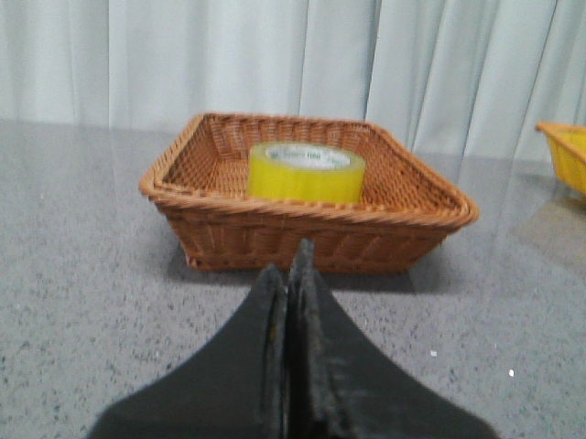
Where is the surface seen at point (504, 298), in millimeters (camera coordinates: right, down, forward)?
(157, 74, 337)

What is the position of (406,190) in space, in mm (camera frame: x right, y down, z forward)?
(106, -8, 425)

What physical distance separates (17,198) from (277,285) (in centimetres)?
42.5

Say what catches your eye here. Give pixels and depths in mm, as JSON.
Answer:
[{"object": "brown wicker basket", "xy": [221, 208], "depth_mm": 286}, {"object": "tape", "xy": [307, 170], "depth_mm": 380}]

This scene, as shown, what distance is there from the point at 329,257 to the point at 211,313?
95 millimetres

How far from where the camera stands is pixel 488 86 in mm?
778

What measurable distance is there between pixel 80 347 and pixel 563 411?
257 millimetres

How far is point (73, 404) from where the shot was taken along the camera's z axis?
209 mm

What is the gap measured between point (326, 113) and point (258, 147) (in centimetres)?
35.8

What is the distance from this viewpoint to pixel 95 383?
0.222 m

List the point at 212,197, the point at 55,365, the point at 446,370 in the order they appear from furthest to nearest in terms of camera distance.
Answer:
the point at 212,197, the point at 446,370, the point at 55,365

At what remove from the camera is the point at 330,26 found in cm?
72.2

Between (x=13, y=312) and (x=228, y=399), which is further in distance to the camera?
(x=13, y=312)

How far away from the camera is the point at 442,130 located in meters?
0.803

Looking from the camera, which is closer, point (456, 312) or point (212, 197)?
point (212, 197)

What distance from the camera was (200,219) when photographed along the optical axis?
29.6cm

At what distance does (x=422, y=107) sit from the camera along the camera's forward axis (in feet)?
2.563

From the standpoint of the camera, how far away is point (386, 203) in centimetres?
44.5
